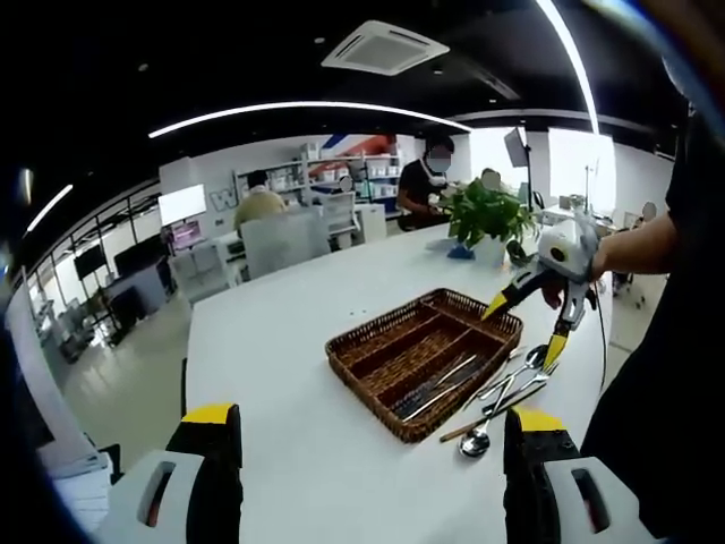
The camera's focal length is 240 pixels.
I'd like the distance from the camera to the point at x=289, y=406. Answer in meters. 0.376 meters
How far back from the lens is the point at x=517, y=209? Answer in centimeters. 68.9 centimeters
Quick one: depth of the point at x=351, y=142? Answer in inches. 173.7 inches
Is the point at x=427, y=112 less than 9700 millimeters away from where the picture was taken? yep
